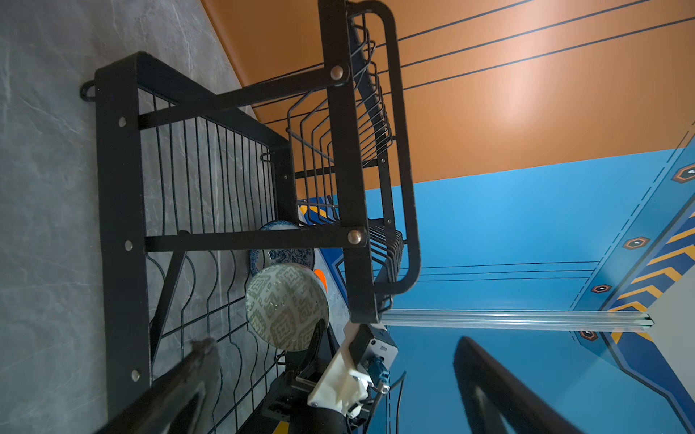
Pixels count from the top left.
How far does the camera sit from the point at (x=243, y=197)?
The depth is 16.4 inches.
How far does the camera sit from the point at (x=105, y=237)?
The depth is 8.0 inches.
How far does the camera sit from the point at (x=591, y=216)?
The depth is 22.2 inches.
How far does the camera sit from the point at (x=552, y=247)?
The depth is 25.2 inches.
How far does the camera sit from the point at (x=537, y=242)?
The depth is 25.1 inches.
